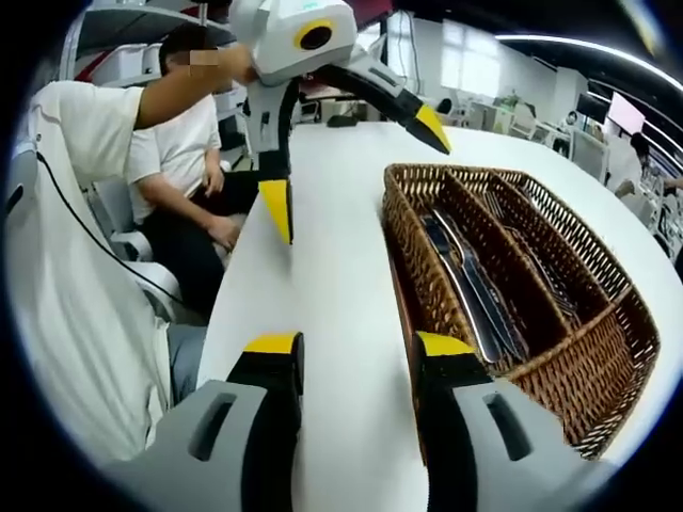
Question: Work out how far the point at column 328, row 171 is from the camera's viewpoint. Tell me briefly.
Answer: I'd say 41.1 centimetres.

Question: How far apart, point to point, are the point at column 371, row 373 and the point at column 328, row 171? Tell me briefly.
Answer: roughly 35.8 centimetres

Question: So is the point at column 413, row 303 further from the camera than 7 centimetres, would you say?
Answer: Yes.

